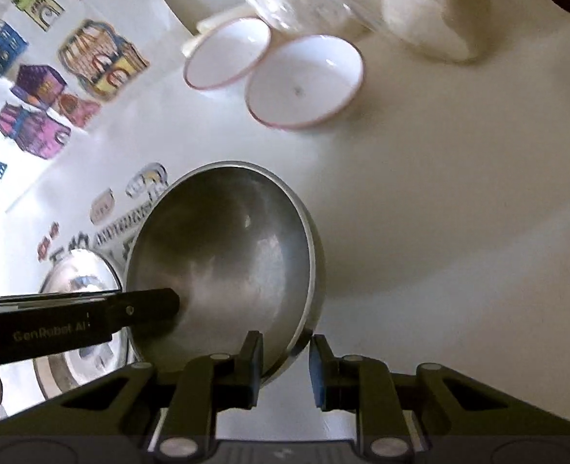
> Which one is farther, camera-wise: the spot at (4, 276) or the spot at (411, 36)? Tell me briefly.
I think the spot at (4, 276).
> So is the spot at (5, 182) further from the camera than 90 centimetres, would you say? Answer yes or no.
no
> Is it the case that the spot at (317, 427) is closer to the camera than the spot at (5, 103)? Answer yes or no.
yes
